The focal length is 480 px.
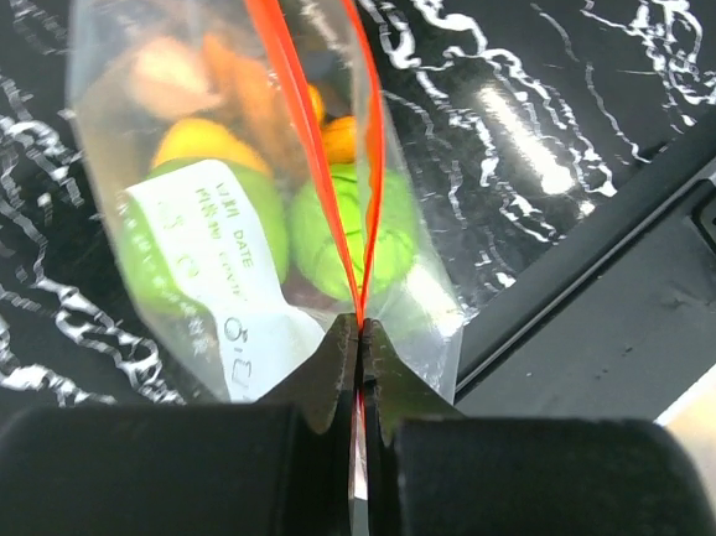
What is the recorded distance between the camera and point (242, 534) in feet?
0.10

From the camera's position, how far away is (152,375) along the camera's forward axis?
340 millimetres

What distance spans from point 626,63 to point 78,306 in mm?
435

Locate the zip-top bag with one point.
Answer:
(218, 277)

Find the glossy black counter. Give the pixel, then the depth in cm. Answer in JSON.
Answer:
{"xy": [522, 135], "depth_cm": 35.4}

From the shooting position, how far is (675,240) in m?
0.37

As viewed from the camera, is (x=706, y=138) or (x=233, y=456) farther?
(x=706, y=138)

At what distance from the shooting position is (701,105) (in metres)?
0.37

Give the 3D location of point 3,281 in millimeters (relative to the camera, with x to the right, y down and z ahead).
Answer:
(-240, 9, 328)

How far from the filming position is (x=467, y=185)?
0.35 metres

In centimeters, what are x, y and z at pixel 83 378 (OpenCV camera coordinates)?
(-19.0, 7.6, 33.6)

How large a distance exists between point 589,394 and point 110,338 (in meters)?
0.35

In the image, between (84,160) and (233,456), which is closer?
(233,456)

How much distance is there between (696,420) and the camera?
377mm

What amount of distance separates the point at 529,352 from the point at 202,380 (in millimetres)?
242

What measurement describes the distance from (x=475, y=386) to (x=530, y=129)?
0.646 ft

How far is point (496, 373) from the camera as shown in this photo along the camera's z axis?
1.188 feet

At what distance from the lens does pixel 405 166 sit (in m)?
0.35

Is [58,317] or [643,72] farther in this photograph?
[643,72]
